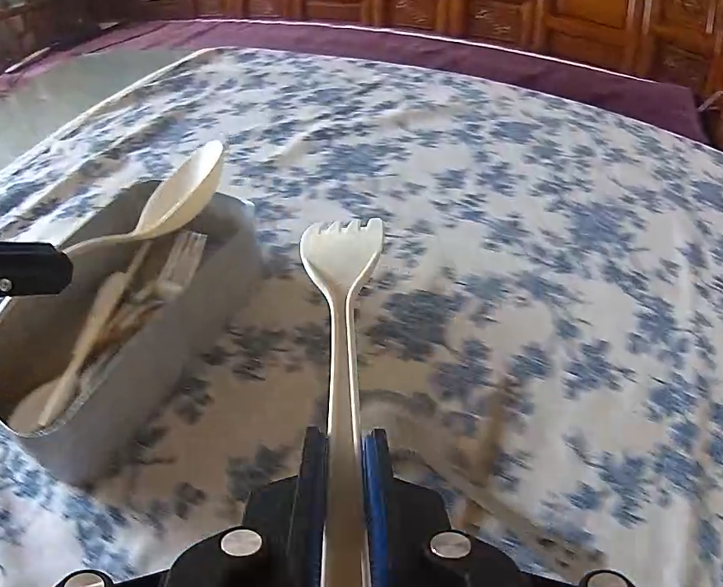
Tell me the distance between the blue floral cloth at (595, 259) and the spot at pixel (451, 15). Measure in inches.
About 42.0 in
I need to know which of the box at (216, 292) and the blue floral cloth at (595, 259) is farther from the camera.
The blue floral cloth
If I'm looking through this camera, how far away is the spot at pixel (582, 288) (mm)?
About 344 mm
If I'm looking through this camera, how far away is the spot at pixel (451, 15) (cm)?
About 116.7 cm
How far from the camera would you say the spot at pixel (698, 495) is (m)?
About 0.224 m
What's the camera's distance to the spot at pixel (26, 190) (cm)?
About 47.3 cm
